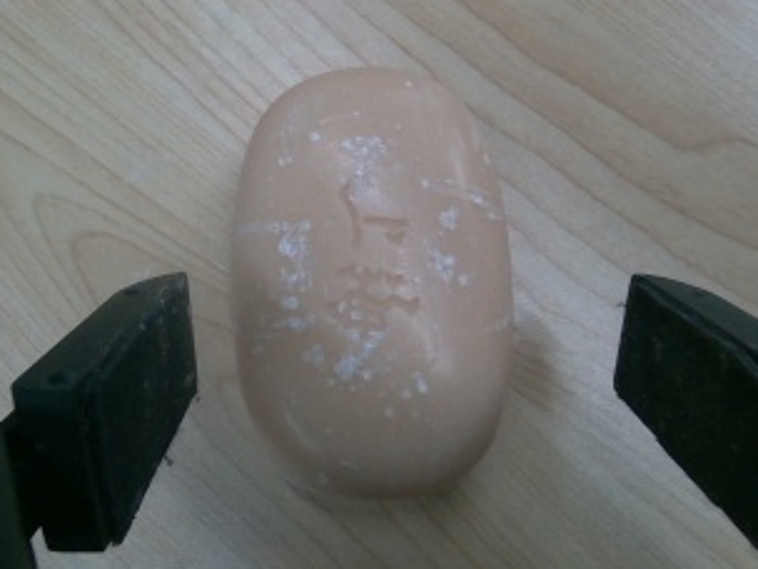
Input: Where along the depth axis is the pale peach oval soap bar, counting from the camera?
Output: 10.3cm.
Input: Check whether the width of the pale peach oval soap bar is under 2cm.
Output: Nope.
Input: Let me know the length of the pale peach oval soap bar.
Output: 8.7cm.
